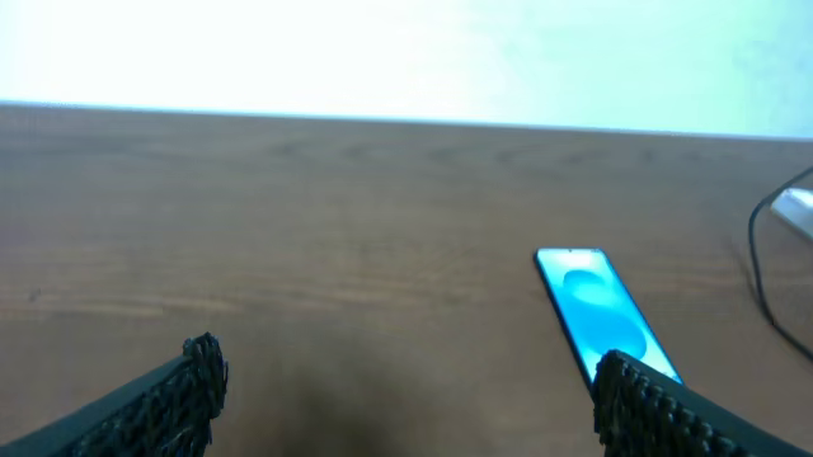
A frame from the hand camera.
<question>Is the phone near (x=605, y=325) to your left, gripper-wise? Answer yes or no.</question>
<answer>No.</answer>
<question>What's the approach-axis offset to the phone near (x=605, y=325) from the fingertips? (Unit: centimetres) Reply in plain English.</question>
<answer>The axial distance from the jaws to the phone near (x=605, y=325) is 20.6 centimetres.</answer>
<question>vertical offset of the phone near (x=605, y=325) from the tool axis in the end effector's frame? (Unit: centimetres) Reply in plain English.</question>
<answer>The gripper's vertical error to the phone near (x=605, y=325), expressed in its own frame, is 15.4 centimetres down.</answer>
